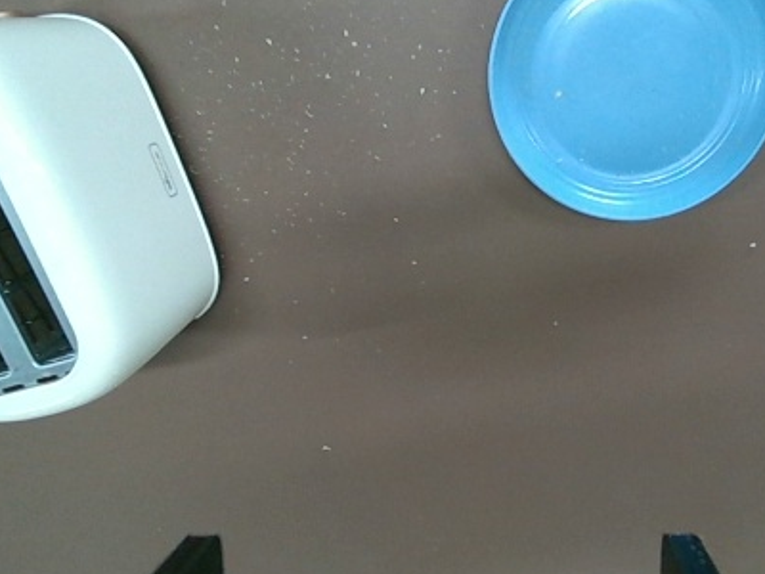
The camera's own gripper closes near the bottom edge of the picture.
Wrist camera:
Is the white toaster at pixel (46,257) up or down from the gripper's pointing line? Up
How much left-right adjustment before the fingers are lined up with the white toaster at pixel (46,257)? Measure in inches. Left: 9.0 in
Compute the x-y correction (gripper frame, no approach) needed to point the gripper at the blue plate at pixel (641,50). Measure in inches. Right: 4.4 in / up: 7.1 in
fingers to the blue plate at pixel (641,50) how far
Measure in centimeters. Roughly 41.6 cm
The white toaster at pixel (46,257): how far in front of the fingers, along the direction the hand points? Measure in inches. Roughly 9.2 in
